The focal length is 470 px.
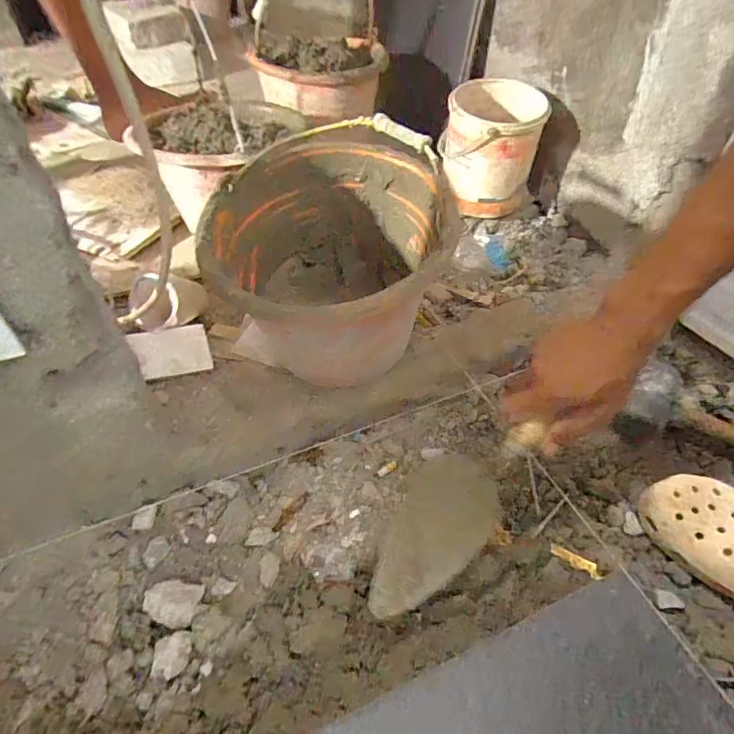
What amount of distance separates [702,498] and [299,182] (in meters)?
0.585

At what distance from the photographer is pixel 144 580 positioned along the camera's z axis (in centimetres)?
48.6

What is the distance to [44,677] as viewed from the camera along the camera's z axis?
16.76 inches

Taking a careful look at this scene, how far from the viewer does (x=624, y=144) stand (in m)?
0.694

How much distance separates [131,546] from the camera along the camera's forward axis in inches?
20.09

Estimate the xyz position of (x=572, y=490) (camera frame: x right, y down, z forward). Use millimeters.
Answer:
(246, 148, 558)

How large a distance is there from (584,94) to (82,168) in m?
0.949

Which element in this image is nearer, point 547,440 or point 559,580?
point 547,440

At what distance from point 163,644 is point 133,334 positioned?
357 millimetres

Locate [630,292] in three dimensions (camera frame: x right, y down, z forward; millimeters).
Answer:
(208, -59, 367)

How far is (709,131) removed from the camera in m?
0.591

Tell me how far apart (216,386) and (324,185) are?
0.958ft

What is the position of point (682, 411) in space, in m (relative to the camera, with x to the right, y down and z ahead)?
(0.401, 0.056, 0.592)

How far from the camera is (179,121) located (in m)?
0.668

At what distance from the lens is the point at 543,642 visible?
39.4 cm

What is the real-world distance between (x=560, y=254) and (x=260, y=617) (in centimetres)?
73.4

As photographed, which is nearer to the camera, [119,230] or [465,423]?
[465,423]

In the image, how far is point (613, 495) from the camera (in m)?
0.551

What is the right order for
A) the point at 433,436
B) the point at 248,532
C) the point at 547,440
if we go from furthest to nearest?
1. the point at 433,436
2. the point at 248,532
3. the point at 547,440

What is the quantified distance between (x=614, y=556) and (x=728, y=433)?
0.238 meters

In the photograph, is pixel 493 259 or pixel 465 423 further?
pixel 493 259

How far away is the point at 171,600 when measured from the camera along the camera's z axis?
1.552 feet

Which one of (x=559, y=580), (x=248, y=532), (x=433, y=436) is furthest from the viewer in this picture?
(x=433, y=436)
